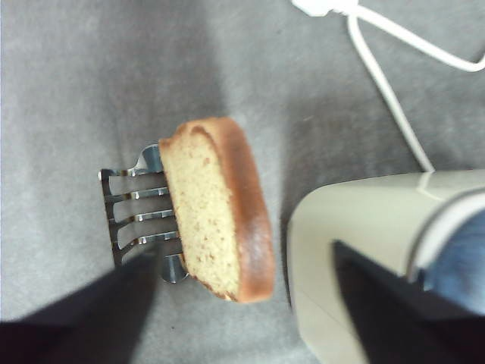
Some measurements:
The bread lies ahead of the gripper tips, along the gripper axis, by 5 cm.
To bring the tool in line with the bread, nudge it left.
